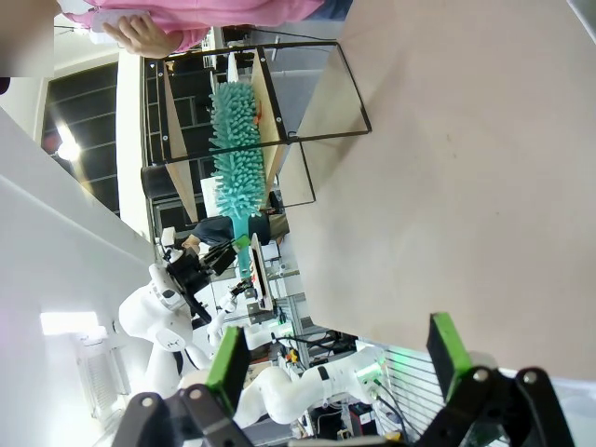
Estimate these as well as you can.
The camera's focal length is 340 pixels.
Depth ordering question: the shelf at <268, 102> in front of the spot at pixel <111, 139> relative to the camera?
Yes

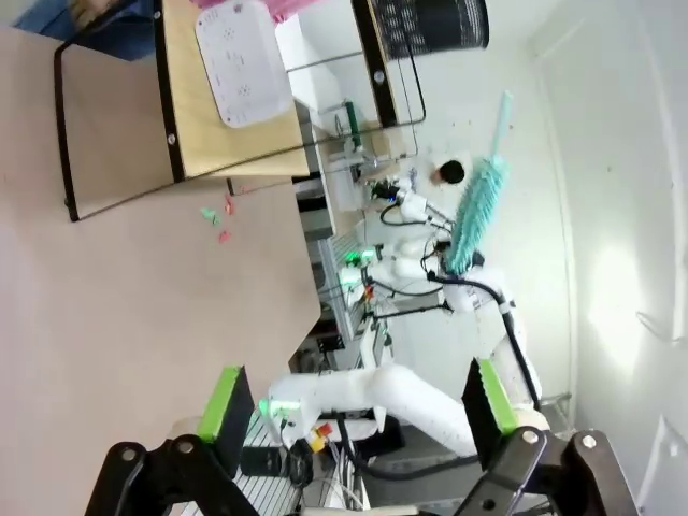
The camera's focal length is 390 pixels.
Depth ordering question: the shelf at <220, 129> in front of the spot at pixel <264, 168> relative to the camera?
Yes

